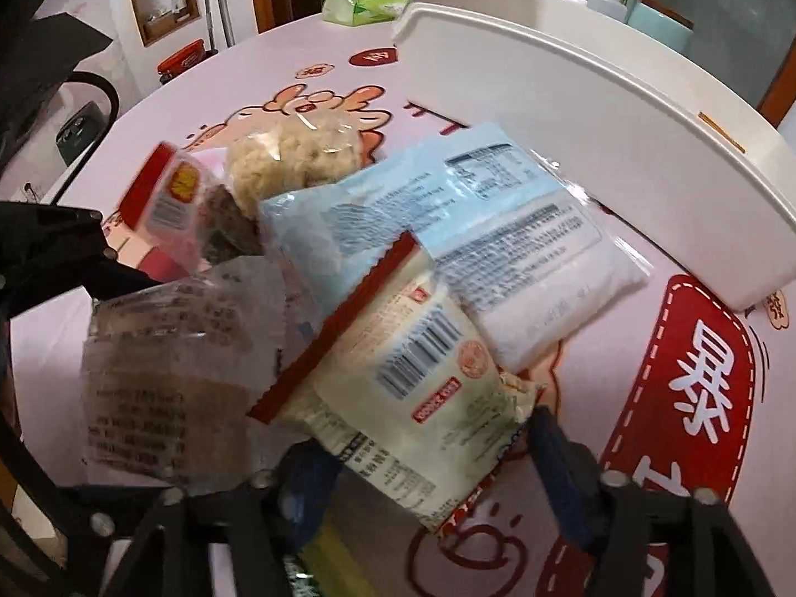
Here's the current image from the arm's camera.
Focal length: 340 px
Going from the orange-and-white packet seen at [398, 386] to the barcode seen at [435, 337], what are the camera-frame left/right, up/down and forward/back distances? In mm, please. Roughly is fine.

right: 10mm, then up: 13mm, then forward: 3mm

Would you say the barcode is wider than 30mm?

no

